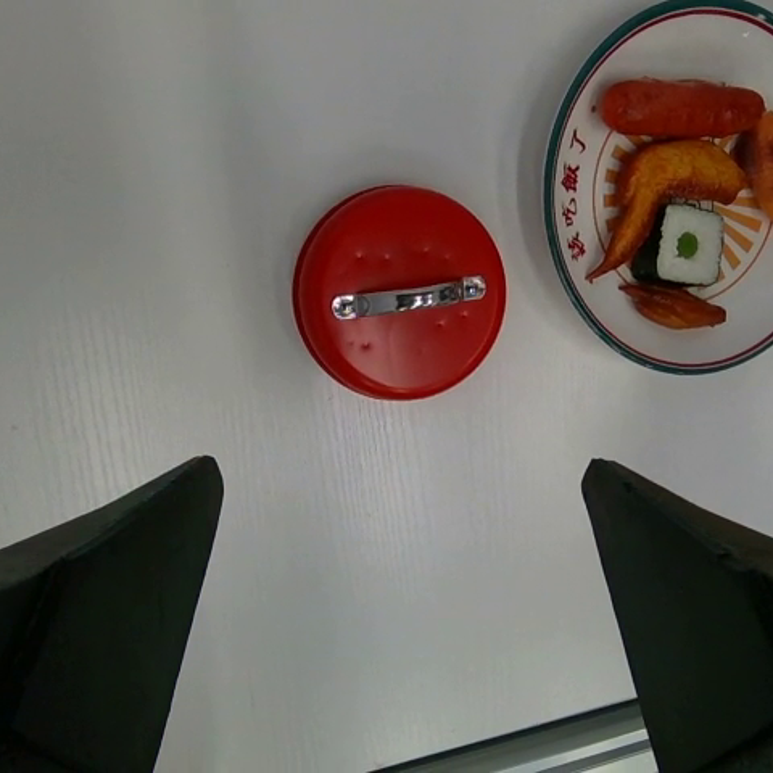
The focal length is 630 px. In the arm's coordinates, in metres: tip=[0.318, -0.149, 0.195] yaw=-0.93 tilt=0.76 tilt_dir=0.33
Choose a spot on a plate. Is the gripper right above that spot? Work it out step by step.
Plate: pixel (725, 41)
Where the gripper would land: (310, 375)
Error right in the image ≈ 0.223 m
Error up in the image ≈ 0.180 m
Image right, in the arm's axes = (cos(yaw), sin(yaw)) = (cos(-0.93), sin(-0.93)) = (0.598, -0.802)
Image up, in the arm's axes = (-sin(yaw), cos(yaw)) = (0.802, 0.598)
Move = error right × image right + error up × image up = 0.223 × (0.598, -0.802) + 0.180 × (0.802, 0.598) = (0.278, -0.071) m
Target = tip + move = (0.318, -0.149) + (0.278, -0.071) = (0.596, -0.220) m
Length of the move = √(0.278² + (-0.071)²) = 0.287 m
Lined up (within 0.02 m)? 0.287 ≥ 0.02, so no
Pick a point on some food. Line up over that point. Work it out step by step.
Food: pixel (646, 105)
Where the gripper would land: (310, 375)
Error right in the image ≈ 0.165 m
Error up in the image ≈ 0.138 m
Image right, in the arm's axes = (cos(yaw), sin(yaw)) = (cos(-0.93), sin(-0.93)) = (0.598, -0.802)
Image up, in the arm's axes = (-sin(yaw), cos(yaw)) = (0.802, 0.598)
Move = error right × image right + error up × image up = 0.165 × (0.598, -0.802) + 0.138 × (0.802, 0.598) = (0.209, -0.050) m
Target = tip + move = (0.318, -0.149) + (0.209, -0.050) = (0.527, -0.199) m
Length of the move = √(0.209² + (-0.050)²) = 0.215 m
Already lined up (within 0.02 m)? 0.215 ≥ 0.02, so no
